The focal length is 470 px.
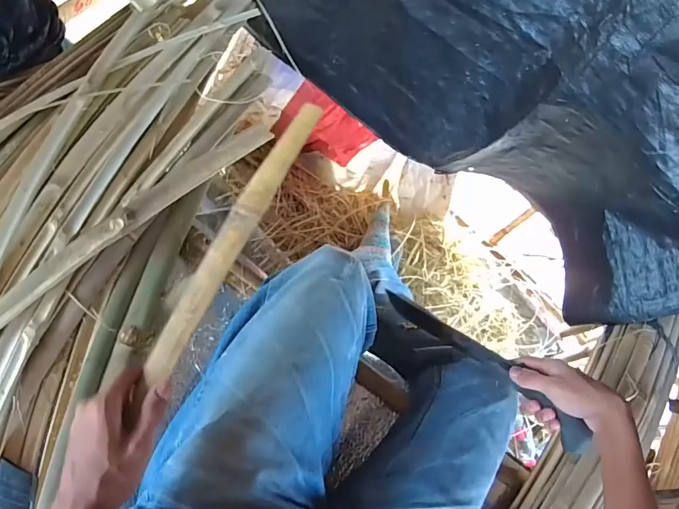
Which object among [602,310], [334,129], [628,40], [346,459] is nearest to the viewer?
[628,40]

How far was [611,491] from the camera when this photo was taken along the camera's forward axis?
0.388m

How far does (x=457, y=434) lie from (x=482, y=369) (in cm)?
11.6

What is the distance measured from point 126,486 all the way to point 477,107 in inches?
25.85

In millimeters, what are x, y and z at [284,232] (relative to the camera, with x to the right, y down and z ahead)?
(-133, -54, 1125)

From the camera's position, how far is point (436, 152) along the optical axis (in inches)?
32.29

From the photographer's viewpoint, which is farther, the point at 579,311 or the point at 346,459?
the point at 579,311

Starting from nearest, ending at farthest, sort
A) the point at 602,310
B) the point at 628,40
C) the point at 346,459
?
the point at 628,40
the point at 346,459
the point at 602,310

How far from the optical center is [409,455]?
54.7 centimetres

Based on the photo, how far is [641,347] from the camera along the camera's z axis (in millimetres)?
677

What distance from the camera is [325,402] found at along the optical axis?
52.2 centimetres

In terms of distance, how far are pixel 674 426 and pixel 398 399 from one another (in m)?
0.682

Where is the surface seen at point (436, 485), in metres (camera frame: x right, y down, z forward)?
(0.122, 0.274, 0.505)

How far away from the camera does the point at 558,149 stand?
654 mm

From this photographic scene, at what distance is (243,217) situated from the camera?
424mm

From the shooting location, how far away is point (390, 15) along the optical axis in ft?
2.003

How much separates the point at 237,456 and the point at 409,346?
382mm

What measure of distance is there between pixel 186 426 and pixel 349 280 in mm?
268

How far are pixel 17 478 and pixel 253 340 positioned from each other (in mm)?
341

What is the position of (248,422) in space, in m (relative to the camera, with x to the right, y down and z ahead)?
(-0.093, 0.175, 0.456)

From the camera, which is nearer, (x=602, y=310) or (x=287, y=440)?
(x=287, y=440)

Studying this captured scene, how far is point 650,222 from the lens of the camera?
661mm
